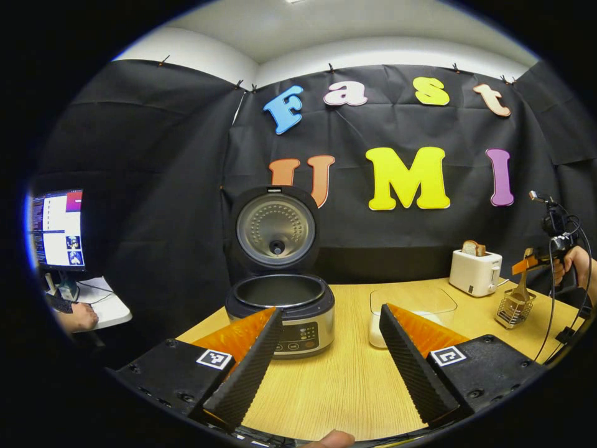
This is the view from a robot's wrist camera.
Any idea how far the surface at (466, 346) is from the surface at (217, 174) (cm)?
They're about 108.0 centimeters apart.
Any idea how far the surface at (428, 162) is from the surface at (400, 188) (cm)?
They're about 16.9 centimeters apart.
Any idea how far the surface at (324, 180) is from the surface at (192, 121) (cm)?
They're about 79.5 centimeters apart.
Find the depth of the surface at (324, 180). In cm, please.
Its depth is about 79.6 centimeters.
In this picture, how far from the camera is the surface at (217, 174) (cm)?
Around 93.6 centimeters.
